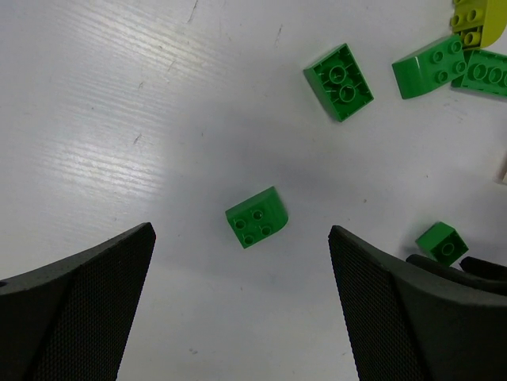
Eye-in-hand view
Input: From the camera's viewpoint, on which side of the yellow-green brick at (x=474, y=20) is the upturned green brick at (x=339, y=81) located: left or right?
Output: Left.
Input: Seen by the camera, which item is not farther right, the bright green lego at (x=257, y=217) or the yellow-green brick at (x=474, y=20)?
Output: The bright green lego.
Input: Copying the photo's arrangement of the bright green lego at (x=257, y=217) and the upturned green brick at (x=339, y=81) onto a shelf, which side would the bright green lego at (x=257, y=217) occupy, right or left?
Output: Left.
